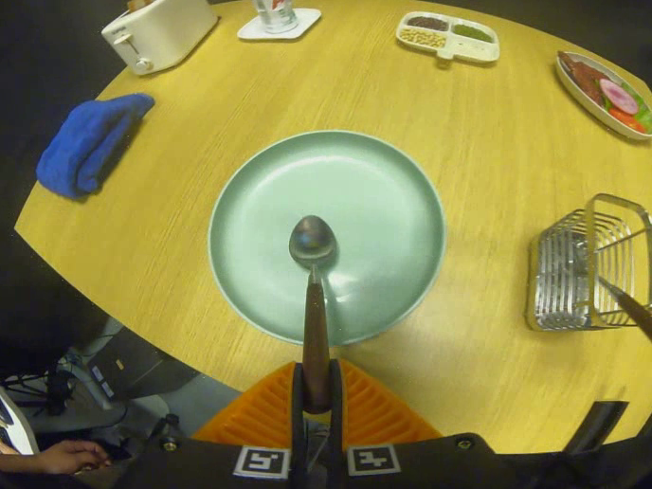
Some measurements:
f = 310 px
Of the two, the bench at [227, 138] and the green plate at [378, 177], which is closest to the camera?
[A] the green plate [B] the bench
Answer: [A]
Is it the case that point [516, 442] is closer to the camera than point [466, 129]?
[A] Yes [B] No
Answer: [A]
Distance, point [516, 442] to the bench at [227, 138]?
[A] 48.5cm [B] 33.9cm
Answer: [A]
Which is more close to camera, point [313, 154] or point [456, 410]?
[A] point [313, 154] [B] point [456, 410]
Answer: [B]
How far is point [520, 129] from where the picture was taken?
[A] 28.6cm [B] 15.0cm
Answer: [A]
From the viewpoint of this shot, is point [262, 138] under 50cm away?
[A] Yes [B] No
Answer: [A]
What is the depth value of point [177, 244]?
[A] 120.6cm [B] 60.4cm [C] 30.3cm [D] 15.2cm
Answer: [C]
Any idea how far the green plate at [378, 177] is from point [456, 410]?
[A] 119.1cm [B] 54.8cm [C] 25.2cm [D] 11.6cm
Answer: [C]
